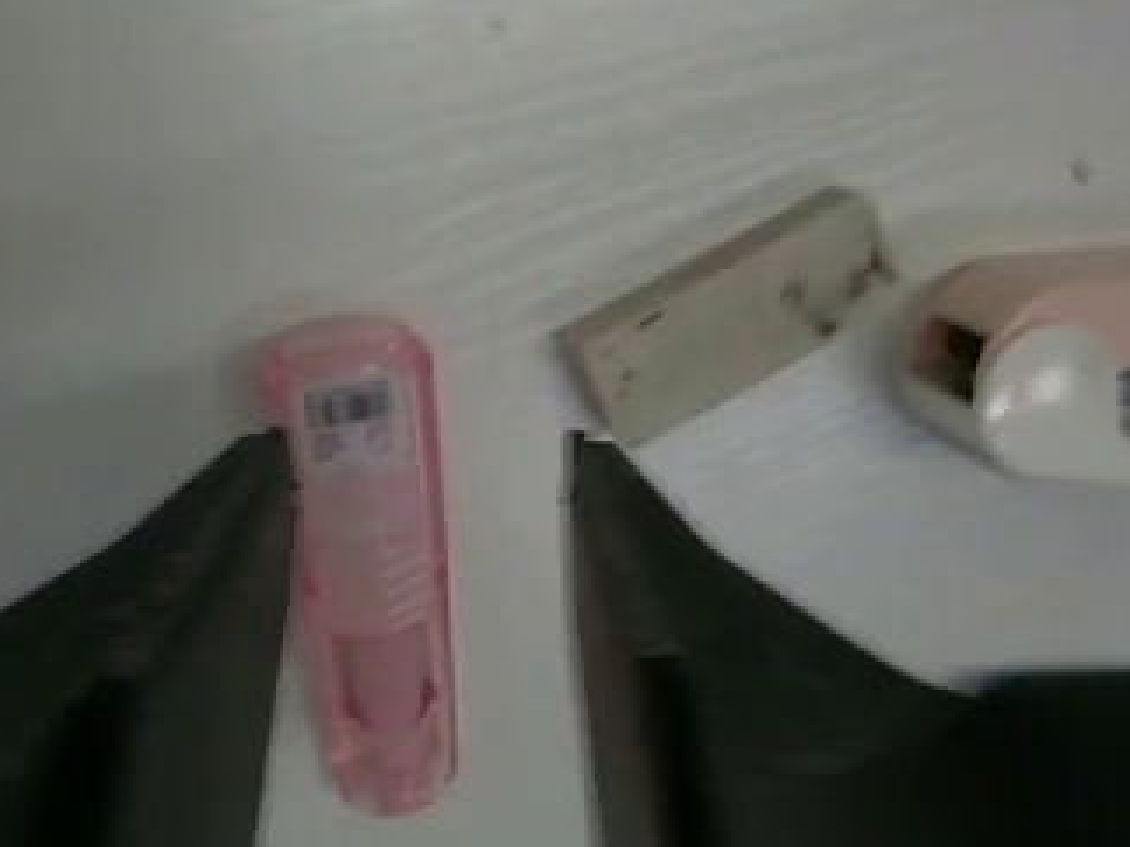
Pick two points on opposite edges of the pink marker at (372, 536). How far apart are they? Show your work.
Actual size ≈ 8.5 cm
Edges: (337, 316), (416, 810)
Size in pixels = √((416 − 337)² + (810 − 316)²) = 500 px
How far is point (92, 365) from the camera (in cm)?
20.9
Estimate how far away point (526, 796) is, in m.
0.242
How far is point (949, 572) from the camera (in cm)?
25.1
